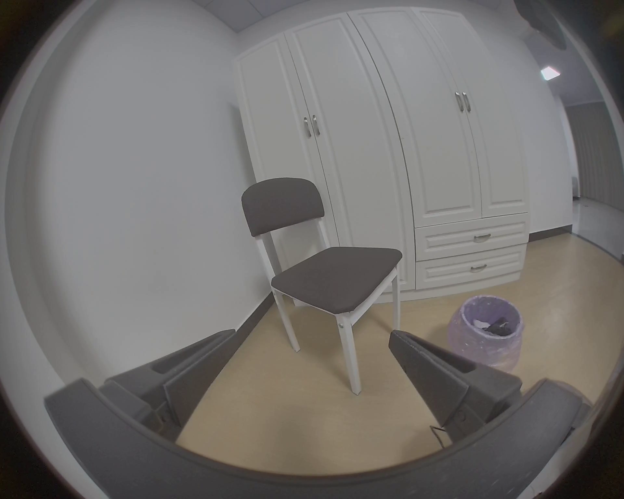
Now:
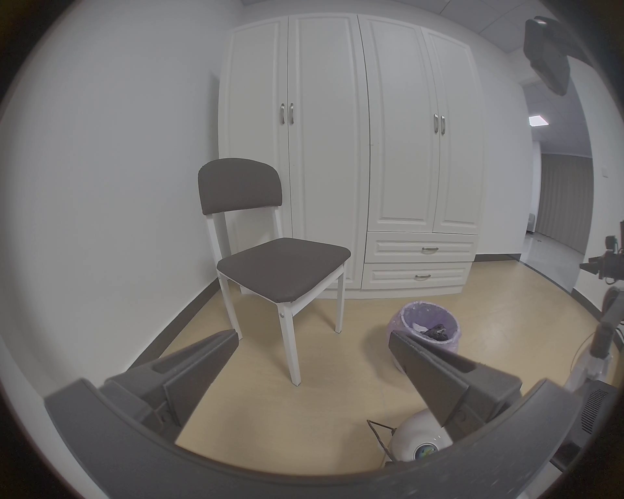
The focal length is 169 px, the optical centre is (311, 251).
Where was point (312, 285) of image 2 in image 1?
[369, 292]
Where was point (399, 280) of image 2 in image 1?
[455, 274]
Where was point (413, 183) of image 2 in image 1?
[453, 169]
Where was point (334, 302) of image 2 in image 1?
[390, 306]
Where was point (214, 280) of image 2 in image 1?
[267, 295]
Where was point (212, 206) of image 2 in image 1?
[259, 227]
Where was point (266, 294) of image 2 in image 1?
[323, 307]
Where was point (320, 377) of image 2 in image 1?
[381, 385]
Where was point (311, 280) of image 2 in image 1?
[367, 287]
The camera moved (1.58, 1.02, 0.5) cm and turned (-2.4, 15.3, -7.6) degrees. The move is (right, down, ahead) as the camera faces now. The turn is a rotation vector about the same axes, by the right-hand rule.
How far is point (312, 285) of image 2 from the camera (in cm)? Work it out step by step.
Match in image 1: (369, 292)
Lens distortion: small
Corrected for the turn = (369, 292) rotated by (2.4, -15.3, 7.6) degrees = (317, 287)
Parallax in x = 317 - 312 = 5 px, too small to triangulate
Depth ≈ 43.3 cm
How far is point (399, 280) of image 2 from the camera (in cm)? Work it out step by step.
Match in image 1: (455, 274)
Lens distortion: too large to triangulate
Depth ≈ 96.4 cm
